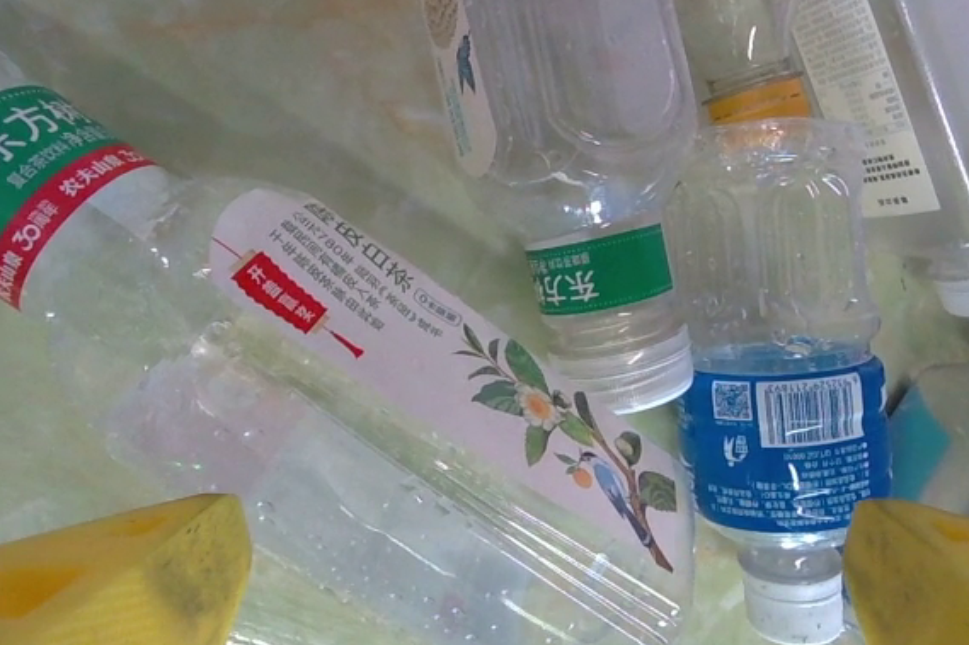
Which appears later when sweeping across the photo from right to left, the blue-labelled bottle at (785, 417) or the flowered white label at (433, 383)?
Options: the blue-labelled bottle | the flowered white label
the flowered white label
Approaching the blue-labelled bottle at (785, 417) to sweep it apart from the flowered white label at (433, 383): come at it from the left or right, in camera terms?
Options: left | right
left
